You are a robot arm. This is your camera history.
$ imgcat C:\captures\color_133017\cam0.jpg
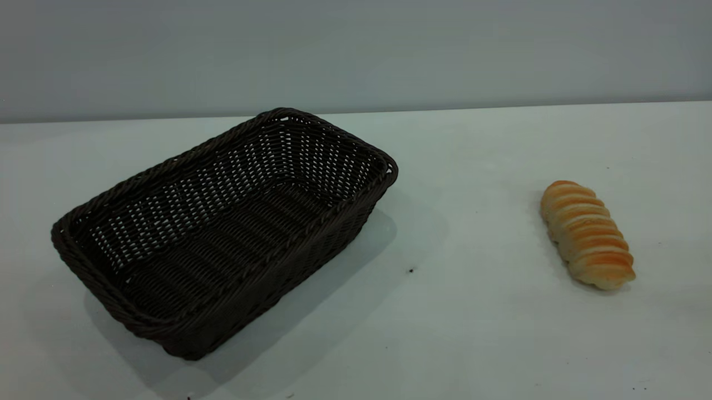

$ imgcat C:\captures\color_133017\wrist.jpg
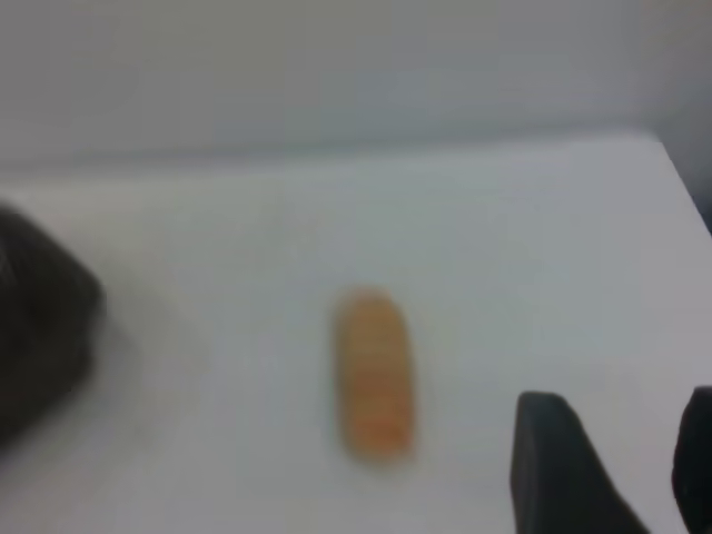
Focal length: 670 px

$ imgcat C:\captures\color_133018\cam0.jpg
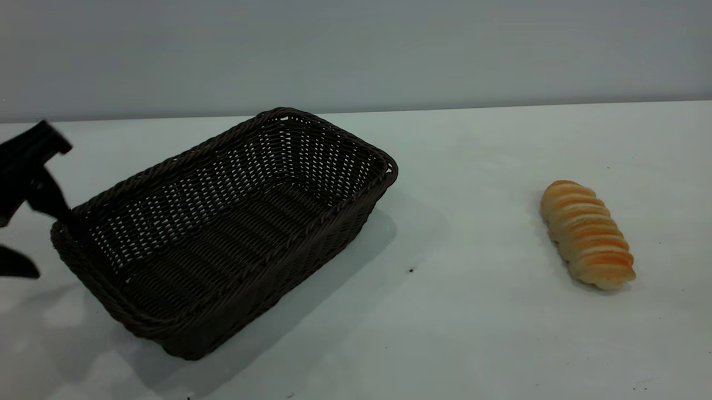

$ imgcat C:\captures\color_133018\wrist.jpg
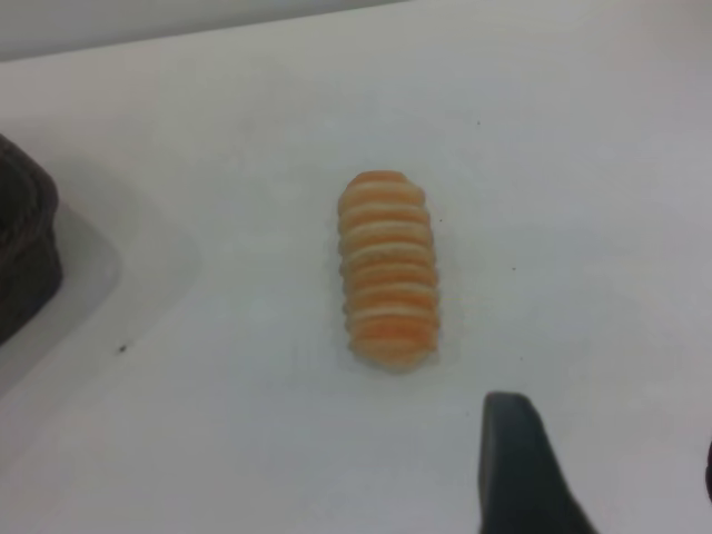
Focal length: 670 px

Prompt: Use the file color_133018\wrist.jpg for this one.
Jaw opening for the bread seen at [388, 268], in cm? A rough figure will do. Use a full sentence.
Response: Edge to edge, the bread seen at [388, 268] spans 6 centimeters.

